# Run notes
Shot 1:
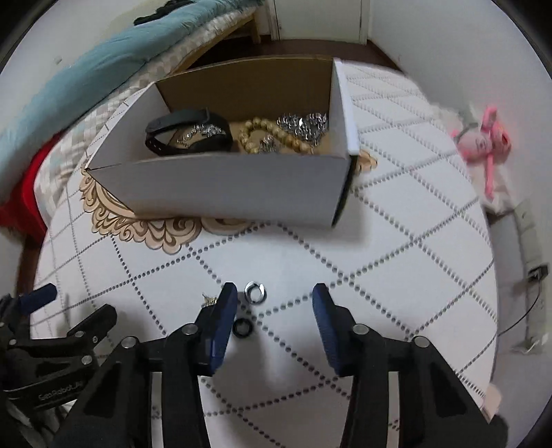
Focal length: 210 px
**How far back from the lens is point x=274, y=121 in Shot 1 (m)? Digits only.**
0.189

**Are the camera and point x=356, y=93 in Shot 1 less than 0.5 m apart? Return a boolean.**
True

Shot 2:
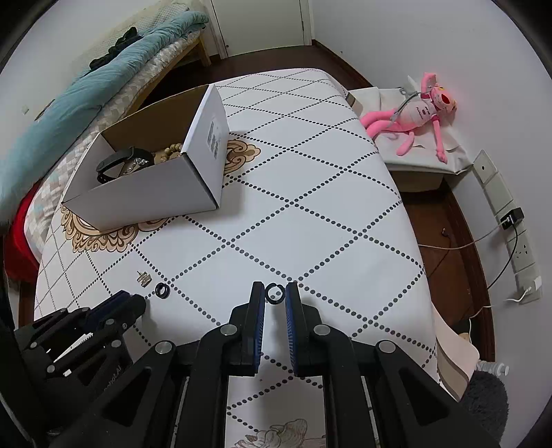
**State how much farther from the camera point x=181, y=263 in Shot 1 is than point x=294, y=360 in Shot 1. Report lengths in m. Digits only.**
0.033

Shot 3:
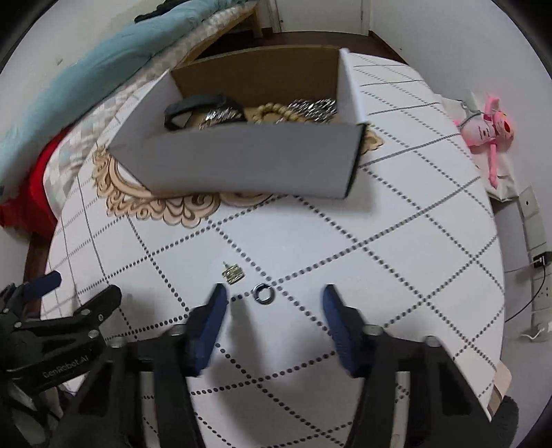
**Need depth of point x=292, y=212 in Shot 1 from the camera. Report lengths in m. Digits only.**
0.131

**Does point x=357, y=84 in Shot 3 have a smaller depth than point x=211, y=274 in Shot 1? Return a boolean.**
True

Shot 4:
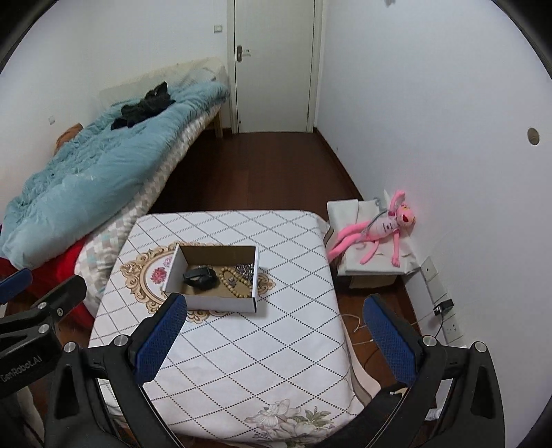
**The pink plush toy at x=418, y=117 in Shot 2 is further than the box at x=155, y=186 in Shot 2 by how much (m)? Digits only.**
0.336

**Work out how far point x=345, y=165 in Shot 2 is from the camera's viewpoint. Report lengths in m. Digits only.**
0.190

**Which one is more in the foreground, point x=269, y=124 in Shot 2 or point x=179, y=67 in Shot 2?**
point x=269, y=124 in Shot 2

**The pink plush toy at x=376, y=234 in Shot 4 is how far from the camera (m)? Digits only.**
0.856

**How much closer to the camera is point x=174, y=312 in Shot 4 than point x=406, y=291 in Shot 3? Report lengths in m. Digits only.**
0.028

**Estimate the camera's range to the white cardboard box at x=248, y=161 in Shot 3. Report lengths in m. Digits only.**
0.125

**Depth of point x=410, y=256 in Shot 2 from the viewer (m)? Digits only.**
0.143

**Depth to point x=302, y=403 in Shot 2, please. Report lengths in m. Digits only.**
0.112

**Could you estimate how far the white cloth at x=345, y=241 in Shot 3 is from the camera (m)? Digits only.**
0.139

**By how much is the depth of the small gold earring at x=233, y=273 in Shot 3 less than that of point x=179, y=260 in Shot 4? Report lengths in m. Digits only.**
0.289

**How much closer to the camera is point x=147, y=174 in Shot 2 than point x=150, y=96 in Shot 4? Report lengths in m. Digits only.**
1.143

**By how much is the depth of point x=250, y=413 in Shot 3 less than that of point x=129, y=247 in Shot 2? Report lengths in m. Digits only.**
0.082

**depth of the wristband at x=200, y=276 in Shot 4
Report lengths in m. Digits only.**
0.409

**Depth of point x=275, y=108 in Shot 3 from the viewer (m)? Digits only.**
0.187

